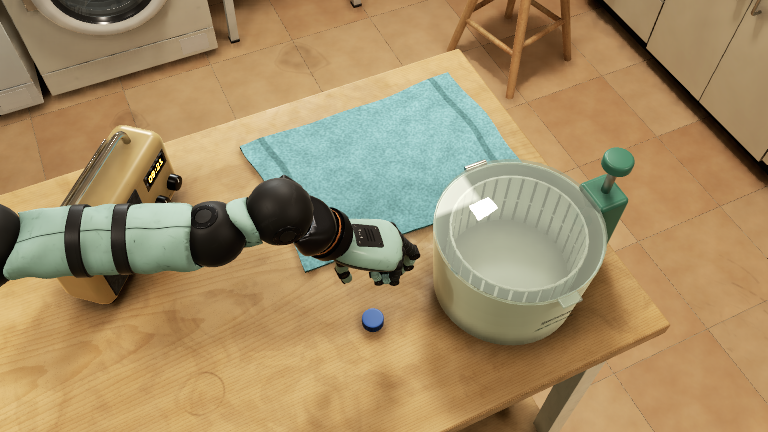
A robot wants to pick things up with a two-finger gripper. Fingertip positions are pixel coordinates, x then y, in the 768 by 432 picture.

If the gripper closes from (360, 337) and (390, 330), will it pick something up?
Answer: No

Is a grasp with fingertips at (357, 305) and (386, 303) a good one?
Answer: No

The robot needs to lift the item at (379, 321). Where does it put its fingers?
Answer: [[355, 321], [390, 321]]

